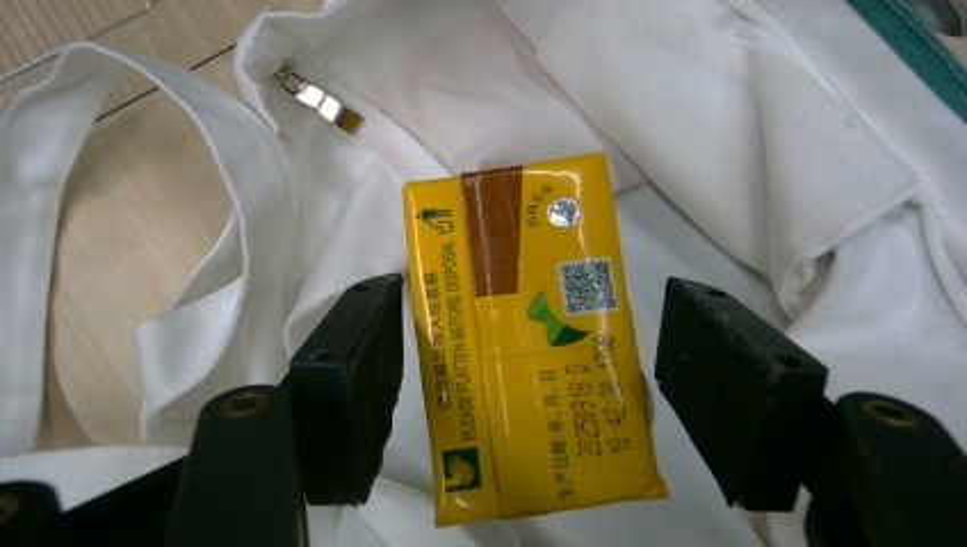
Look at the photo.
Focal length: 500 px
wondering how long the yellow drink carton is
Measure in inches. 2.4 inches
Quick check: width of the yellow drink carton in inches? 1.5 inches
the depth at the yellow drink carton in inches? 3.5 inches
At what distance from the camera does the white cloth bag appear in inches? 7.0 inches
